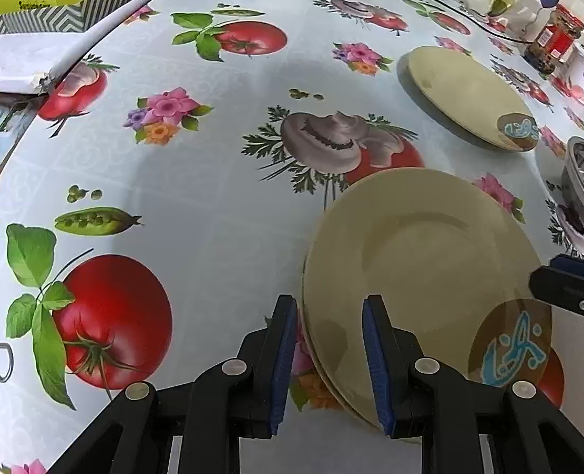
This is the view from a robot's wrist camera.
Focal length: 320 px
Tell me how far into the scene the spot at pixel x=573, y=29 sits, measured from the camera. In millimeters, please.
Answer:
~284 millimeters
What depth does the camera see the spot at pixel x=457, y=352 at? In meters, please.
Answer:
~0.138 meters
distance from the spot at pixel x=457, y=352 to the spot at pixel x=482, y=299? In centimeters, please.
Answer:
~3.3 centimeters
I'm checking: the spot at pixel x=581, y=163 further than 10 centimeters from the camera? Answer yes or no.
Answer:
yes
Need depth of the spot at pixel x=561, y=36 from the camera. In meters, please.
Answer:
~0.310 meters
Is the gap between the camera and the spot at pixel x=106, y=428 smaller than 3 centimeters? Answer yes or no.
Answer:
no
